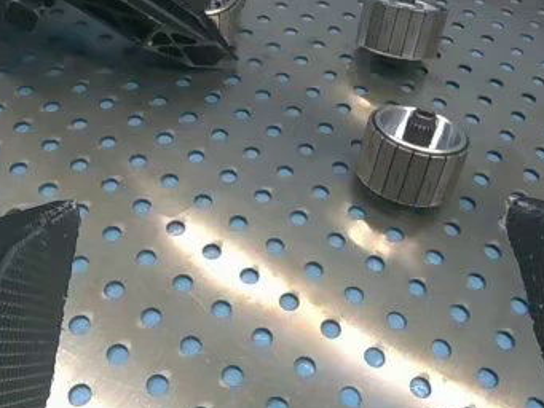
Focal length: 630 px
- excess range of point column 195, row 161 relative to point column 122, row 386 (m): 0.06
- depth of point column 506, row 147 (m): 0.28
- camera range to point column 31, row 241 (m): 0.08
